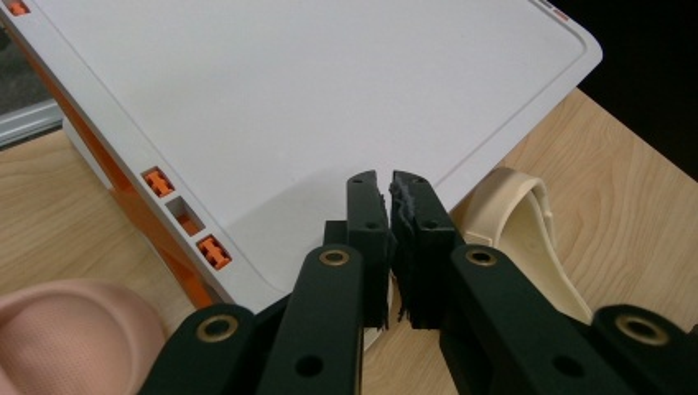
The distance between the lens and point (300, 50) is 13.3 cm.
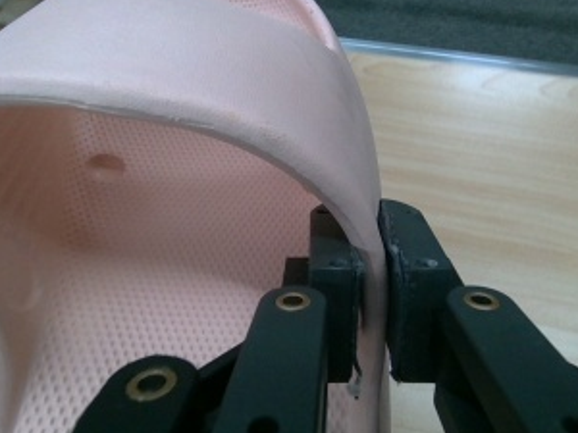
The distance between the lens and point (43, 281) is 14.4 cm.
